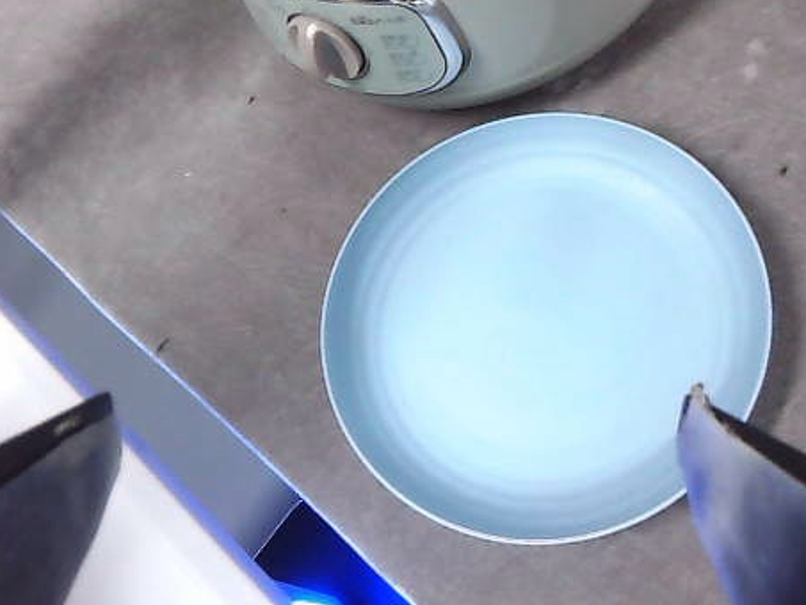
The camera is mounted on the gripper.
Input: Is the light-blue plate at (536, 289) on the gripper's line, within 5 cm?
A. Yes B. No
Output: B
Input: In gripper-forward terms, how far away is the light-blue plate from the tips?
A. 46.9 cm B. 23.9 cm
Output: B
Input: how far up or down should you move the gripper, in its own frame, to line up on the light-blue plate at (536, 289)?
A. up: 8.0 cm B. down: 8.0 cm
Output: B
